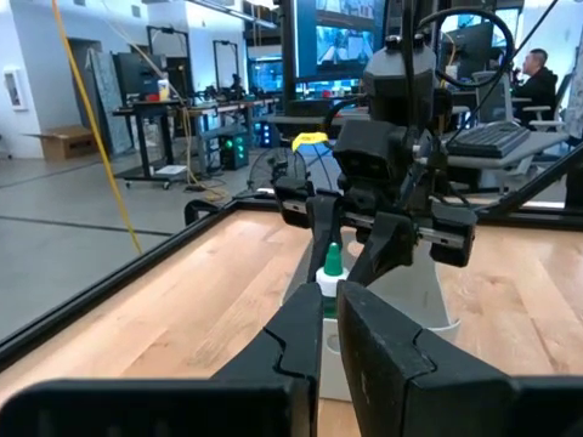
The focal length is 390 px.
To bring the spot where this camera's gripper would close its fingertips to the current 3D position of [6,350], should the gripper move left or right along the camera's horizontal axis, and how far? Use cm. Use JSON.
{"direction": "left", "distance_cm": 29.0}

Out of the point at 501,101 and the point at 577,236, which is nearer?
the point at 577,236

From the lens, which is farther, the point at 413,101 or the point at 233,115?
the point at 233,115

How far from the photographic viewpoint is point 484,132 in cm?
112.9

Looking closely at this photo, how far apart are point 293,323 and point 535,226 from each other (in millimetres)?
732

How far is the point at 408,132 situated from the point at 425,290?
201 mm

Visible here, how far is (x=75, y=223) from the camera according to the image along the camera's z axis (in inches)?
135.82

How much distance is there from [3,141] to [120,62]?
2950 mm

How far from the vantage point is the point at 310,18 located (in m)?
1.261

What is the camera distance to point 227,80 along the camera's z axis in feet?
17.412

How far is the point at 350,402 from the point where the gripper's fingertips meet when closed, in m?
0.253

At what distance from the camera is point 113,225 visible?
11.001 ft

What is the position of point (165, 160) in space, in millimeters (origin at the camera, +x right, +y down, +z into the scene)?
(-1643, -752, 5125)

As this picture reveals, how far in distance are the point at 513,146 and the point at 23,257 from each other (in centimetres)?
306.5

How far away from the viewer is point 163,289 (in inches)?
20.38

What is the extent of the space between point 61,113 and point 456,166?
6.525m

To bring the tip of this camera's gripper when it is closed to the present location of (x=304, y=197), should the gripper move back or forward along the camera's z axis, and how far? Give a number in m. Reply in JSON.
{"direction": "forward", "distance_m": 0.263}

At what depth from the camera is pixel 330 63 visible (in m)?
1.384

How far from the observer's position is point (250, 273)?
1.826 ft

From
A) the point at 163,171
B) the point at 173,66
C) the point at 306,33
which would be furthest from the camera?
the point at 163,171

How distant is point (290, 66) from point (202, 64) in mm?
4479

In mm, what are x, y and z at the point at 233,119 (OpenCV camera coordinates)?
(-767, -1310, 5221)

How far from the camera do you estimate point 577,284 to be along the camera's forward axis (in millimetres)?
488

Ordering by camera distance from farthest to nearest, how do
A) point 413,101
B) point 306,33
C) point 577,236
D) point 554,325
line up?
point 306,33 → point 577,236 → point 554,325 → point 413,101

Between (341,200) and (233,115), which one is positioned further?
(233,115)

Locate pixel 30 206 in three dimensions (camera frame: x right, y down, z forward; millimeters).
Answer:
(-2689, -119, 4006)

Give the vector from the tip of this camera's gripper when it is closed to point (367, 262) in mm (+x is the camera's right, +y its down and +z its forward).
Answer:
(50, 15, 201)
